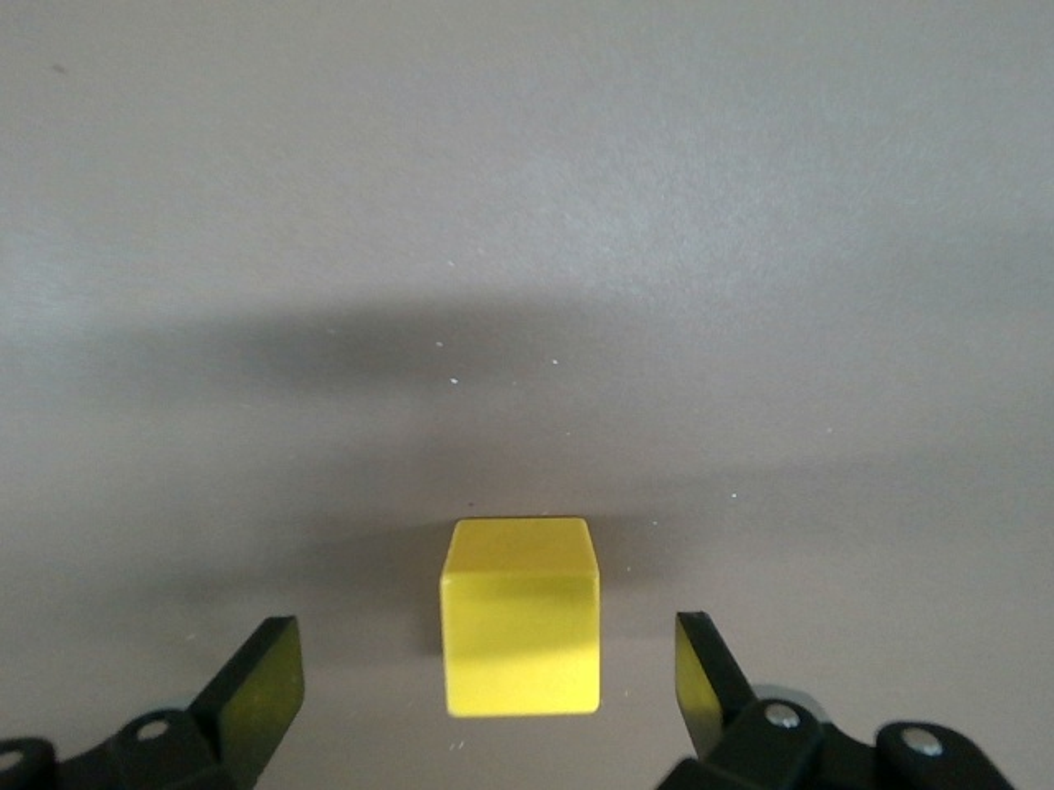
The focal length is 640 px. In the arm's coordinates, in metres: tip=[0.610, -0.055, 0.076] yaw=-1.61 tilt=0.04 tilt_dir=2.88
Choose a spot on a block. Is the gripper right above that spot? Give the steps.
Block: at (521, 576)
Going straight down, the gripper lands at: (498, 556)
Gap right in the picture ≈ 0.007 m
Gap up in the picture ≈ -0.004 m
Picture right, in the arm's axes = (cos(yaw), sin(yaw)) = (cos(-1.61), sin(-1.61)) = (-0.039, -0.999)
Picture up, in the arm's axes = (-sin(yaw), cos(yaw)) = (0.999, -0.039)
Move = gap right × picture right + gap up × picture up = 0.007 × (-0.039, -0.999) + (-0.004) × (0.999, -0.039) = (-0.004, -0.007) m
Target = tip + move = (0.610, -0.055) + (-0.004, -0.007) = (0.606, -0.062) m
Length of the move = √((-0.004)² + (-0.007)²) = 0.008 m
Lined up (within 0.02 m)? 0.008 < 0.02, so yes
